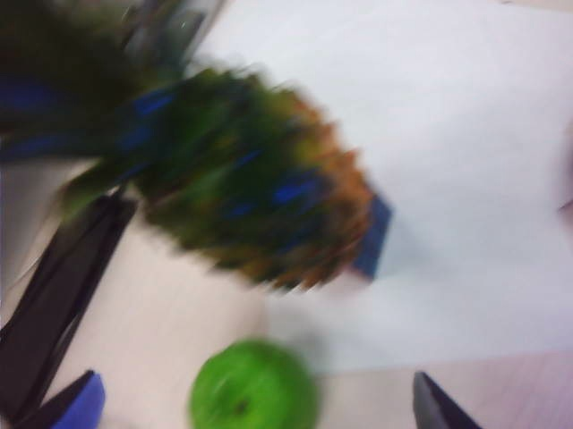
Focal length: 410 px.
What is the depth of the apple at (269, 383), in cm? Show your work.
Actual size ≈ 7.6 cm
Opposite edges: (192, 383), (315, 383)
Size in pixels = 315 - 192 = 123 px
Depth = focal length · actual size / size in pixels = 410 · 7.6 / 123 = 25.3 cm
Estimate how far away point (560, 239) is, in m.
0.244
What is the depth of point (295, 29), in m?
0.405
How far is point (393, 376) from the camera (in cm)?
26.4
